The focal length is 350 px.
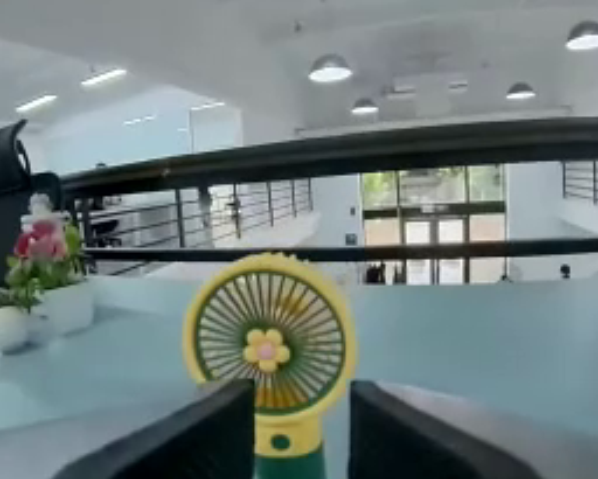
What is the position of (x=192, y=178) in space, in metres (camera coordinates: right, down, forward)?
(-0.232, -0.130, 0.742)

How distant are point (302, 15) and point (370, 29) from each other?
1.071 meters

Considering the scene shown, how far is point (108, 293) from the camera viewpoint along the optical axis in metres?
0.638

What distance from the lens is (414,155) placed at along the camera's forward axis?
0.593 m

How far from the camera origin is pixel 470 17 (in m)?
4.154

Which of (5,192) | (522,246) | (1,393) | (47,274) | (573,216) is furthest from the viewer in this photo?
(573,216)

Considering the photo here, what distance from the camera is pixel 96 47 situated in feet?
8.044

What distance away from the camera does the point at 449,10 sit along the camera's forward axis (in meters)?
4.005

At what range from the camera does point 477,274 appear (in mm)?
6719

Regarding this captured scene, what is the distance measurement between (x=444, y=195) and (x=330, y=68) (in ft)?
14.507

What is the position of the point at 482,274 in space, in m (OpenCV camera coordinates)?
(3.698, 0.760, 6.674)

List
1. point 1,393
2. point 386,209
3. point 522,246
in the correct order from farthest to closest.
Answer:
point 386,209 > point 522,246 > point 1,393

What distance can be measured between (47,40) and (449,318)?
9.841 feet

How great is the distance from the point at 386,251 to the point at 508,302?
256 mm

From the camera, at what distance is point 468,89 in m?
5.471

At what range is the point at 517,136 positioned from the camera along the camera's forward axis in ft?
1.743

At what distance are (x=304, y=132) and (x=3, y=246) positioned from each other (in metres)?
6.579

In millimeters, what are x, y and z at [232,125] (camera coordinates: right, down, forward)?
(-1024, -1731, 5134)

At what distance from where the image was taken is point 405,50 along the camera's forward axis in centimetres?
519.8

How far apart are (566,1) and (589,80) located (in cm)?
164.4

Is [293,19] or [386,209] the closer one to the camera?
[293,19]

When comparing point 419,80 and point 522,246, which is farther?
point 419,80

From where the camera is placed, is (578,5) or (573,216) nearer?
(578,5)
